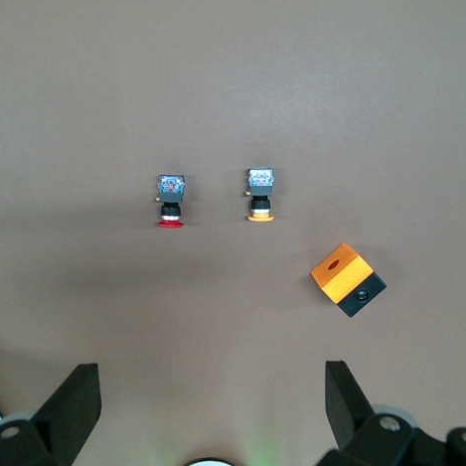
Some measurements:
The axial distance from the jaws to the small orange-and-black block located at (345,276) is 37 cm.
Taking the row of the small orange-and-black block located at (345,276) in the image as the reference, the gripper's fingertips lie below it.
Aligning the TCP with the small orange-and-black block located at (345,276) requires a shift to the right.
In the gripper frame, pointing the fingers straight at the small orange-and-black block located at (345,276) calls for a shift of 17 cm right and 5 cm down.
